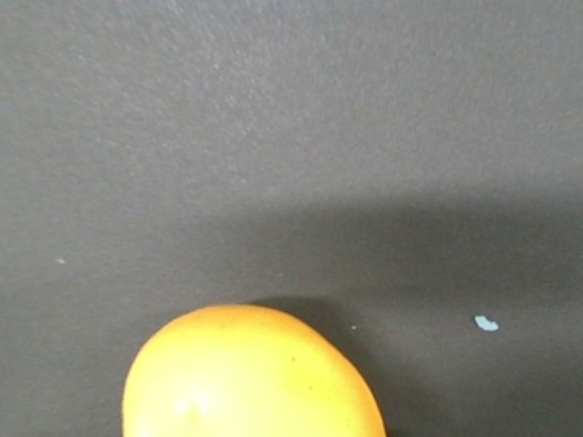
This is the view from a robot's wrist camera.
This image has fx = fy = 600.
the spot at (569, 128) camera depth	14.0 centimeters
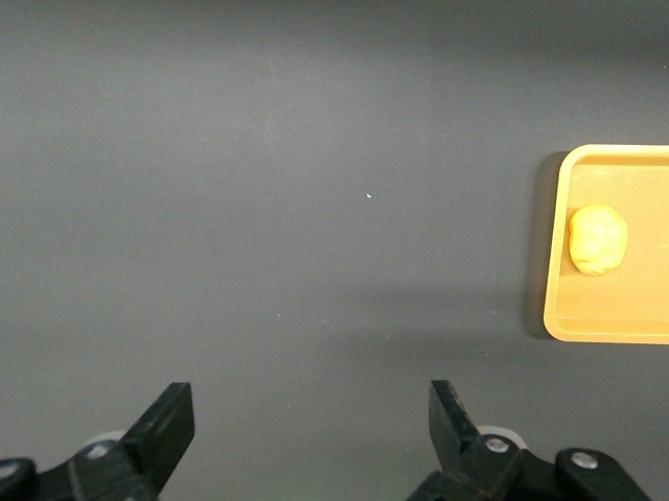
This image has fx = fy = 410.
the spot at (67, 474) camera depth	10.1 centimeters
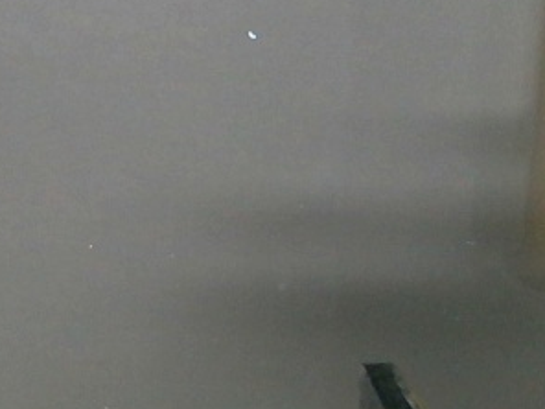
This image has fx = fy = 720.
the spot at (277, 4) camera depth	53.7 centimeters
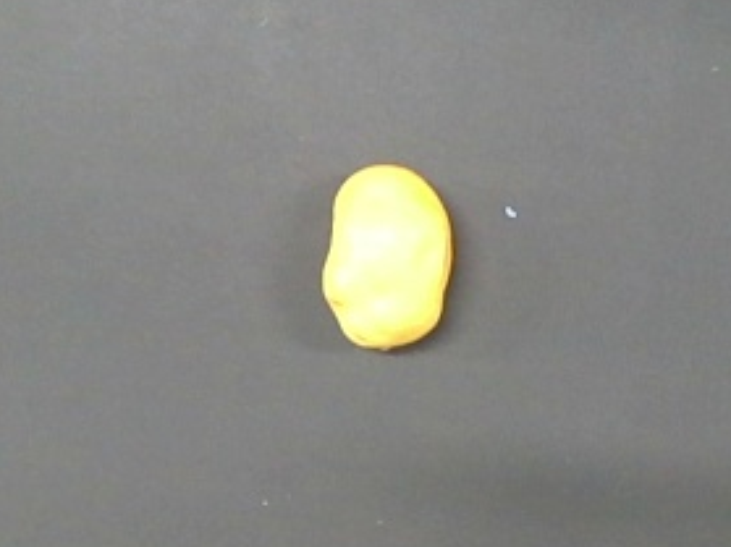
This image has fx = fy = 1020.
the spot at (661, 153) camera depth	54.0 centimeters
